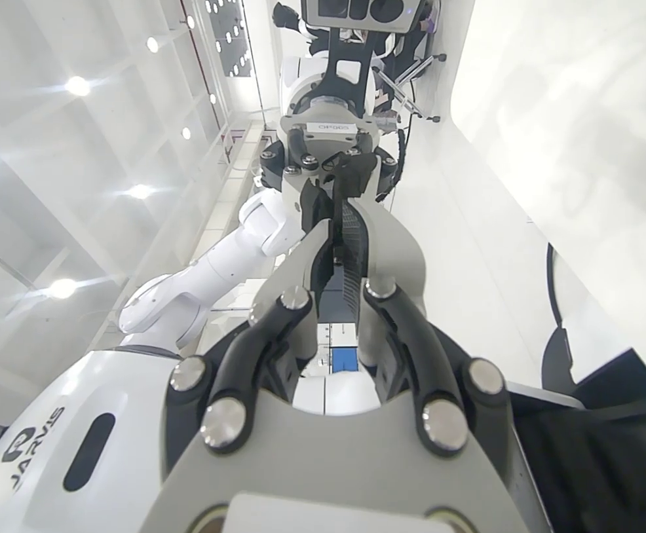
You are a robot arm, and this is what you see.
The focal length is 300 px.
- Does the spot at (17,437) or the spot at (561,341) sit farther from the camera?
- The spot at (561,341).
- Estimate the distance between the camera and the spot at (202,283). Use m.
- Roughly 0.56 meters.
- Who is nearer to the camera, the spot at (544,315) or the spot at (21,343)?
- The spot at (544,315).
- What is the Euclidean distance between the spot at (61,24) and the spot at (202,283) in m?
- Roughly 5.75 meters.
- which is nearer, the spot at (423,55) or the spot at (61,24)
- The spot at (423,55).
